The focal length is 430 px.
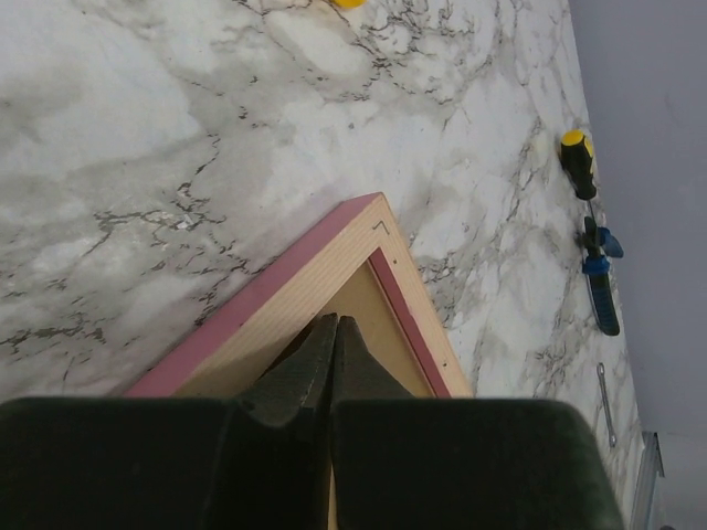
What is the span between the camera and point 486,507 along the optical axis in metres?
0.029

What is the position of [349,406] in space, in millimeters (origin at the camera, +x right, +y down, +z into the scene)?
(-1, 11, 34)

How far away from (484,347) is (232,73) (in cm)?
20.6

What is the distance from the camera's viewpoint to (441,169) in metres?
0.240

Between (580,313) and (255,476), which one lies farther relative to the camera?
(580,313)

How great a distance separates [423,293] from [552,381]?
0.237m

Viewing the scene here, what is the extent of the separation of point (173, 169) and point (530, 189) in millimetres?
292

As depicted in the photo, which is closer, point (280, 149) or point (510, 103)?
point (280, 149)

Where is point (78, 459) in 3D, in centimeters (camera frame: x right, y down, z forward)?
(-2.0, 1.4, 3.1)

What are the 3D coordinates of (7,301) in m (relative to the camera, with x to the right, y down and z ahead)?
(-0.078, 0.007, 0.095)

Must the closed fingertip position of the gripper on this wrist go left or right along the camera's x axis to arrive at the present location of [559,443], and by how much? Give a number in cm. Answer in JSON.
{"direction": "right", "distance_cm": 2.2}

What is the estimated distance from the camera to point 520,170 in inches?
12.96

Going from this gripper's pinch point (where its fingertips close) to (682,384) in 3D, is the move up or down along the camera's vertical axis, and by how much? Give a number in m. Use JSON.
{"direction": "down", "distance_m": 0.139}

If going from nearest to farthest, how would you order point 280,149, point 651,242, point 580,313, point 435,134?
point 280,149
point 435,134
point 580,313
point 651,242

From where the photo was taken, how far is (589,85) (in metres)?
0.501

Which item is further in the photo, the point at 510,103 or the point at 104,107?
the point at 510,103

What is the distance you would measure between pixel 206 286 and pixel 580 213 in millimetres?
426

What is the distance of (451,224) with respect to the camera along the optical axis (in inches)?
9.62

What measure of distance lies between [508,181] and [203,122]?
23.6 centimetres

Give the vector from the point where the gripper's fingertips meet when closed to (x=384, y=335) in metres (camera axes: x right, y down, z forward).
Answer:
(0.018, 0.007, 0.027)

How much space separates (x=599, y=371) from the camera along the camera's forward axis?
18.43 inches

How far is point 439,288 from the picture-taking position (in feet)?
0.759

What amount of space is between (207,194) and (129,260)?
3.1cm

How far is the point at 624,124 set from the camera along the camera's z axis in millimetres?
499

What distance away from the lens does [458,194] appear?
0.253m

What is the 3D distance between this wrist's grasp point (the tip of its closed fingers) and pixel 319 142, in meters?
0.073

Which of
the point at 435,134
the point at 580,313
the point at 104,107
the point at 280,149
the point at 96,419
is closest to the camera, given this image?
the point at 96,419
